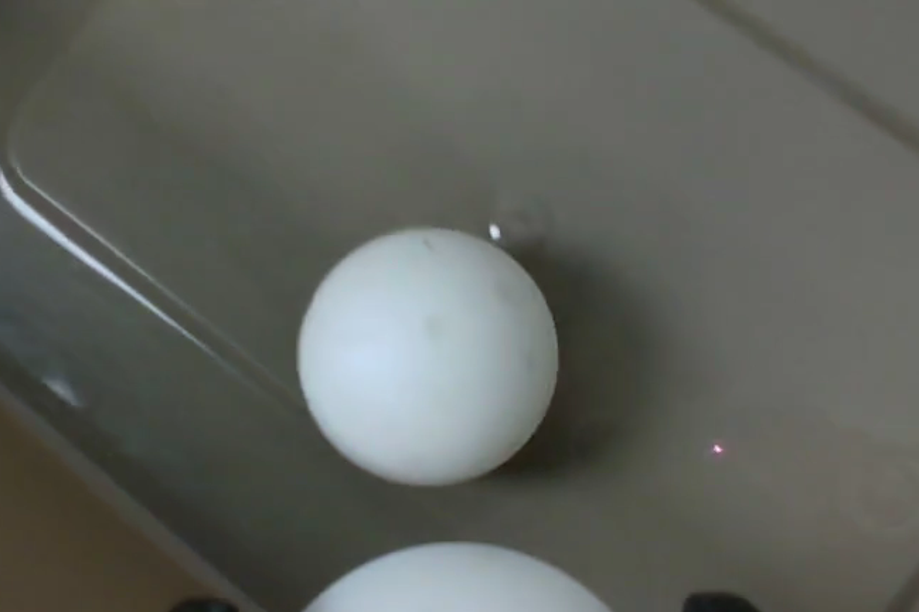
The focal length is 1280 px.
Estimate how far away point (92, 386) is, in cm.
22.3
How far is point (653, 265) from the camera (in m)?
0.212
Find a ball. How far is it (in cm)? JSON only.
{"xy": [426, 335], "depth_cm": 17.7}
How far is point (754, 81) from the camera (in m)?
0.212
